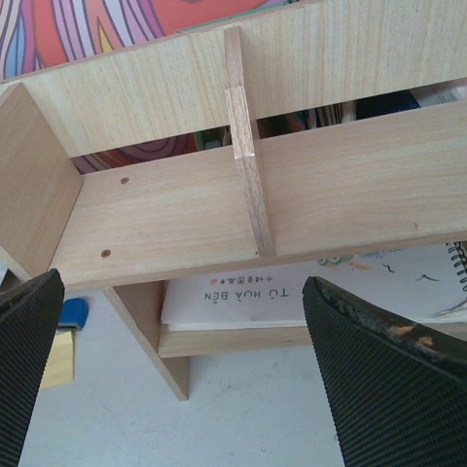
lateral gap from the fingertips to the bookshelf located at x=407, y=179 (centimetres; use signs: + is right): 16.5
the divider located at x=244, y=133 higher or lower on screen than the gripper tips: higher
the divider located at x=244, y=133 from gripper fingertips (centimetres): 10.5
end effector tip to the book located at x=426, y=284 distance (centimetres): 28.6
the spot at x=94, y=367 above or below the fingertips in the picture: below
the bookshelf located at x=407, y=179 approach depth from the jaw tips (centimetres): 13.6
